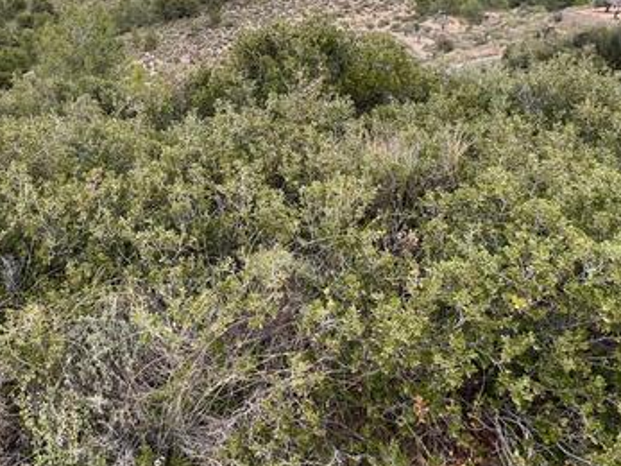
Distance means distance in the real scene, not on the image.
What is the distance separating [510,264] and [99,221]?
7.44 ft

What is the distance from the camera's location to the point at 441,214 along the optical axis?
3.93 metres

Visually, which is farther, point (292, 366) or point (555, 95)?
point (555, 95)

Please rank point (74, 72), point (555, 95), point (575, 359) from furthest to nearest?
point (74, 72) > point (555, 95) > point (575, 359)

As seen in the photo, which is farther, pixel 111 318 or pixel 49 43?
pixel 49 43

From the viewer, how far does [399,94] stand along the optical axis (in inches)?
294

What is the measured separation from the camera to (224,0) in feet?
124

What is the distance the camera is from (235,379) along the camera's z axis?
2.90 m

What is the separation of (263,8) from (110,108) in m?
30.7

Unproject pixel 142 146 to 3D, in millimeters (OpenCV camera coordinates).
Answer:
(-1373, -712, 4930)

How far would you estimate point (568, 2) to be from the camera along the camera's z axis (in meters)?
37.4

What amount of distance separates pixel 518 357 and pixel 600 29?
66.4 feet

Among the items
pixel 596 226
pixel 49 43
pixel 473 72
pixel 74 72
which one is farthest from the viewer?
pixel 49 43

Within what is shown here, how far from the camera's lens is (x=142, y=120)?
6.32m

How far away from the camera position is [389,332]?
9.31ft

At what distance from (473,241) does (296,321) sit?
3.56ft

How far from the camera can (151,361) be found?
9.70ft

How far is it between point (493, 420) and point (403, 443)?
40 cm

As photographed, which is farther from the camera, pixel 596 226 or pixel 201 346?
pixel 596 226

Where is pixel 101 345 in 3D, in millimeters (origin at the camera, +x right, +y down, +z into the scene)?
(-960, 492, 2879)

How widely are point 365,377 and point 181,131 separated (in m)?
3.00

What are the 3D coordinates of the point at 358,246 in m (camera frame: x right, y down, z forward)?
(0.25, 0.05, 3.50)

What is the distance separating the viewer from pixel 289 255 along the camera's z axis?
10.7ft
